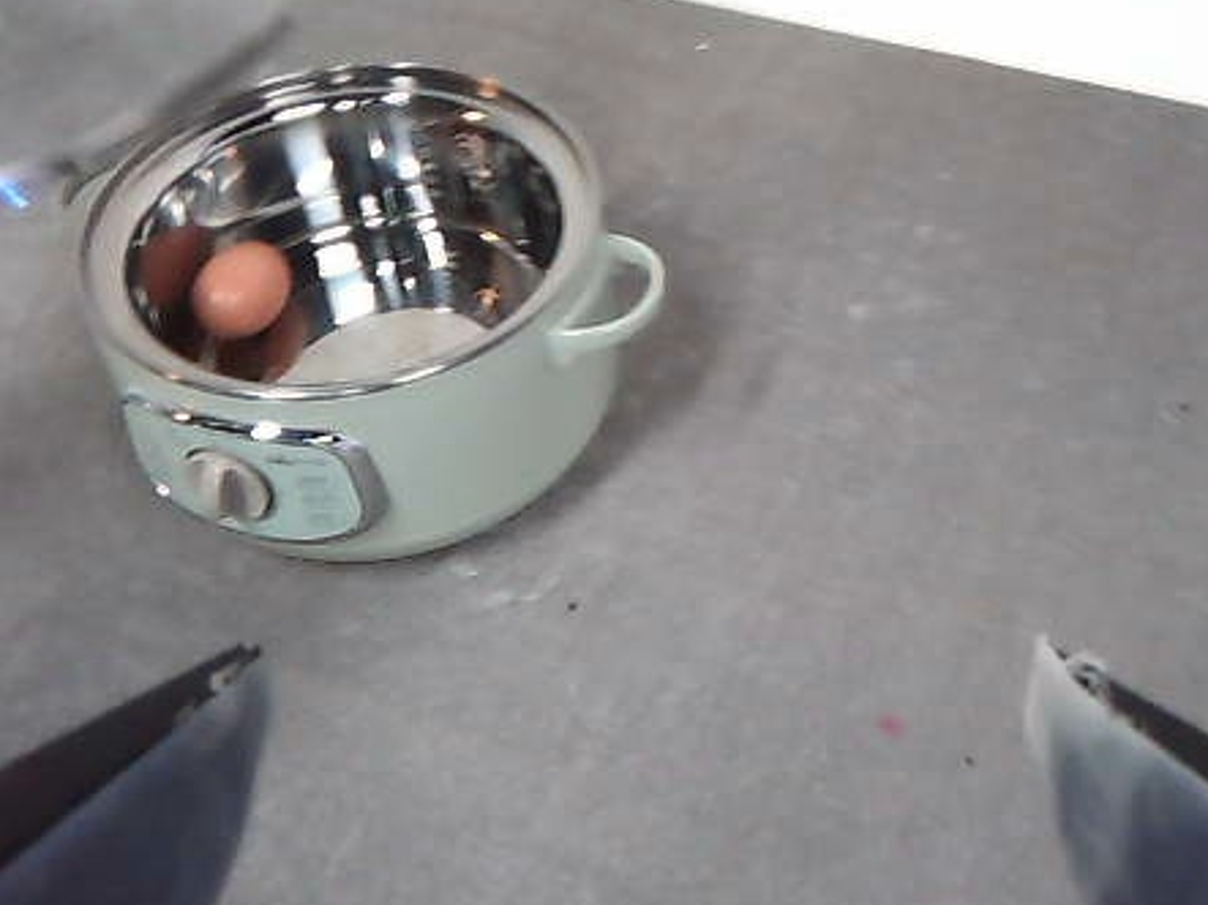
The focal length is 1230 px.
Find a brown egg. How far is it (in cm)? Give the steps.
Location: (244, 282)
Opposite edges: (241, 243), (241, 339)
Apparent span = 339 - 243 = 96 px
True span ~ 4.7 cm
Depth = focal length * true span / apparent span = 1230 * 4.7 / 96 = 60.2 cm
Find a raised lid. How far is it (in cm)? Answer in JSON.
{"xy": [53, 12], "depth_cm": 91.0}
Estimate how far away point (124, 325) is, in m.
0.532
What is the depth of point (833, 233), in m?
0.748
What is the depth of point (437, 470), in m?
0.538
